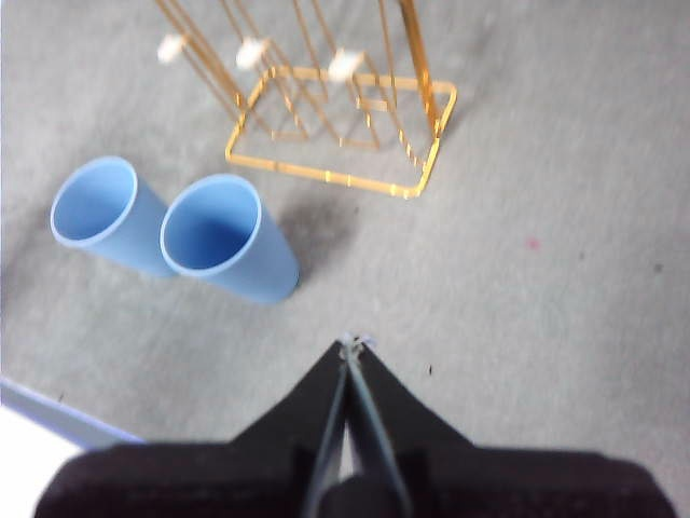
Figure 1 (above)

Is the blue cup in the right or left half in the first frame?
Left.
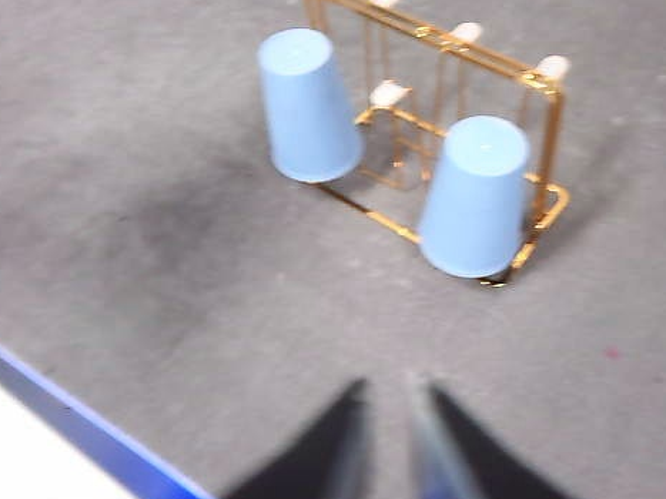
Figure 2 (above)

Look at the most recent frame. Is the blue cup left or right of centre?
Right.
